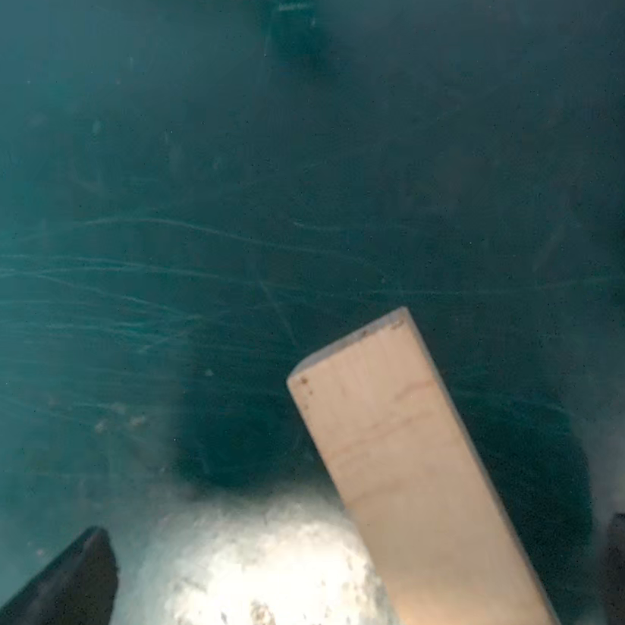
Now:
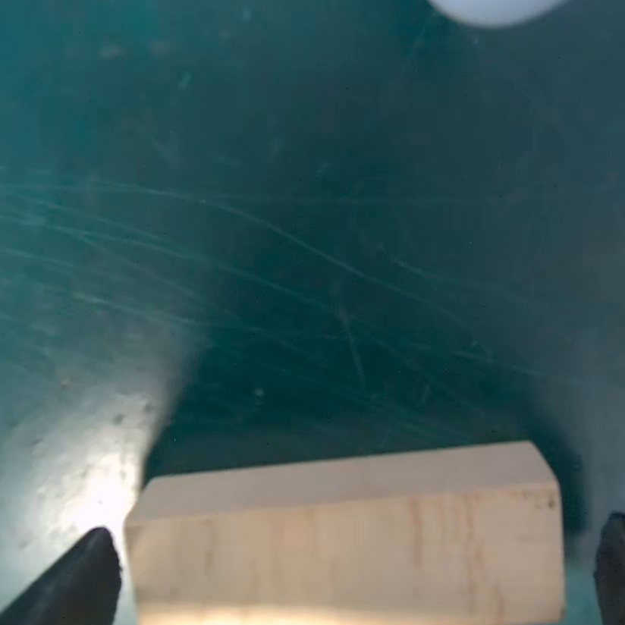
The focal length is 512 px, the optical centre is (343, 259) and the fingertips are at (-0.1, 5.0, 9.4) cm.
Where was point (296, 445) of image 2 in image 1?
[252, 414]
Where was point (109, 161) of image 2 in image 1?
[52, 208]
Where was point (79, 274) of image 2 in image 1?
[47, 307]
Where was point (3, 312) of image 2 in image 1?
out of view
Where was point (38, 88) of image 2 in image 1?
out of view
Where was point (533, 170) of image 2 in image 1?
[392, 112]
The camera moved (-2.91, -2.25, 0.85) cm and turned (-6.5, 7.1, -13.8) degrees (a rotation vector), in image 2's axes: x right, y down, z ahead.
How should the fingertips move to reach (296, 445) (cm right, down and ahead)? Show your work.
Match in image 1: (252, 414)
Lens distortion: small
Without the rotation = (252, 414) rotated by (6.5, -7.1, 13.8) degrees = (160, 323)
Disparity in x = 160 - 296 = -136 px
Pixels from centre = 160 - 343 = -183 px
Depth = (focal length * move right - pixels from centre * move ahead) / disparity = (512 * (-2.91) - (-183) * 0.85) / (-136) = (-1489.92 - (-155.55)) / (-136) = -1334.37 / (-136) = 9.8 cm
Right of the camera ~ -0.9 cm
Down from the camera ~ 3.3 cm
From the fingertips = (right, down, depth) - fingertips = (-0.9, 3.3, 9.8) - (-0.1, 5.0, 9.4) = (-0.8, -1.7, 0.4) cm
If I closed now, would that point be between the fingertips? maybe
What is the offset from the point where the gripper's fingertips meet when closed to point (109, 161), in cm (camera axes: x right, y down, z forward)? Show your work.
Match in image 1: (52, 208)
Lens distortion: small
Without the rotation = (52, 208) rotated by (6.5, -7.1, 13.8) degrees = (-17, 58)
Disparity in x = -17 - 109 = -126 px
Pixels from centre = -17 - 343 = -360 px
Depth = (focal length * move right - pixels from centre * move ahead) / disparity = (512 * (-2.91) - (-360) * 0.85) / (-126) = (-1489.92 - (-306)) / (-126) = -1183.92 / (-126) = 9.4 cm
Right of the camera = (x - centre x) * depth / focal length = (109 - 343) * 9.4 / 512 = -4.3 cm
Down from the camera = (y - centre y) * depth / focal length = (161 - 259) * 9.4 / 512 = -1.8 cm
From the fingertips = (right, down, depth) - fingertips = (-4.3, -1.8, 9.4) - (-0.1, 5.0, 9.4) = (-4.2, -6.8, 0.0) cm
If I closed now, would that point be between the fingertips? no
